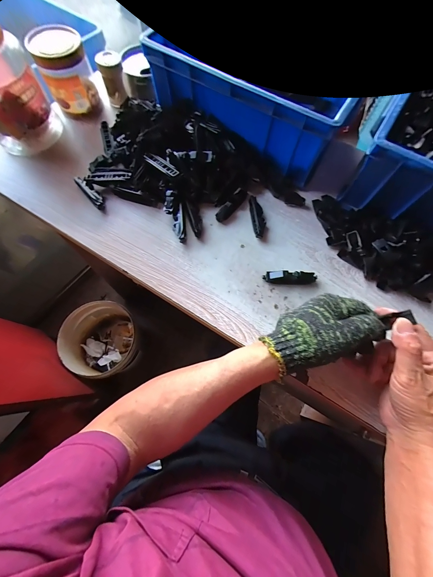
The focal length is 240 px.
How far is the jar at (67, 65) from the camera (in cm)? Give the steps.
Opposite edges: (43, 25), (93, 114)
Physical span ~ 18.7 cm
Apparent span = sqrt((93 - 43)**2 + (114 - 25)**2) = 102 px
Depth = focal length * physical span / apparent span = 240 * 18.7 / 102 = 44.0 cm
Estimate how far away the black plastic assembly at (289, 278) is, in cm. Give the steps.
Opposite edges: (262, 277), (317, 277)
Physical span ~ 8.4 cm
Apparent span = 317 - 262 = 55 px
Depth = focal length * physical span / apparent span = 240 * 8.4 / 55 = 36.7 cm
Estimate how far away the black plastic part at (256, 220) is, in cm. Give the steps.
Opposite edges: (252, 195), (261, 238)
Physical span ~ 7.5 cm
Apparent span = sqrt((261 - 252)**2 + (238 - 195)**2) = 44 px
Depth = focal length * physical span / apparent span = 240 * 7.5 / 44 = 40.9 cm
